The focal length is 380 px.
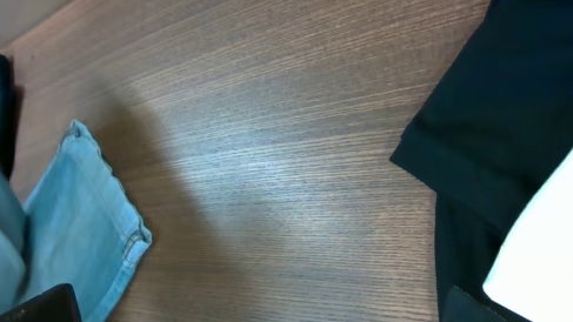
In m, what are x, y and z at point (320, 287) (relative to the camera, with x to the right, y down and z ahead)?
(0.023, 0.087, 0.264)

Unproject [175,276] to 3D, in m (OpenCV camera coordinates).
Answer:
(-0.099, 0.104, 0.336)

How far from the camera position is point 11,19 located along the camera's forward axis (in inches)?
19.69

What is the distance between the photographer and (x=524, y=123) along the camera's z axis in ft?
0.645

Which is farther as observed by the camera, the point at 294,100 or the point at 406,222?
the point at 294,100

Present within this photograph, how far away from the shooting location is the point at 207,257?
319mm

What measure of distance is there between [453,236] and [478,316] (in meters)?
0.142

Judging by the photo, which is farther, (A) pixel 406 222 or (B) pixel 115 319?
(B) pixel 115 319

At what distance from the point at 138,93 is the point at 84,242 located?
0.557ft

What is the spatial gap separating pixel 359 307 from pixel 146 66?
0.985 ft

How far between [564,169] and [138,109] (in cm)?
35.0

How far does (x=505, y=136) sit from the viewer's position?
202 mm

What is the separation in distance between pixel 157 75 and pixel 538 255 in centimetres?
33.6

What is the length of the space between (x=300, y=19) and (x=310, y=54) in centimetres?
3.0

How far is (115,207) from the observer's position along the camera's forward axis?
38.2 centimetres

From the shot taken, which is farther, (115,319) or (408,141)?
(115,319)

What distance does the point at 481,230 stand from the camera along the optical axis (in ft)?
0.669

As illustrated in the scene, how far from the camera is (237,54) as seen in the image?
320 millimetres

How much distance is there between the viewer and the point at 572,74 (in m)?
0.182

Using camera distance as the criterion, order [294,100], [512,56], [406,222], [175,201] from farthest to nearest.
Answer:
[175,201], [294,100], [406,222], [512,56]

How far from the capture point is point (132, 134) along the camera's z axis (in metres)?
0.384

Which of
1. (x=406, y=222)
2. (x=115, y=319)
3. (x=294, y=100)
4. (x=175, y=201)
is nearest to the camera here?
(x=406, y=222)

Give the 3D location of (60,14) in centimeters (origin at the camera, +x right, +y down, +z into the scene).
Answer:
(-29.3, -19.0, 48.1)
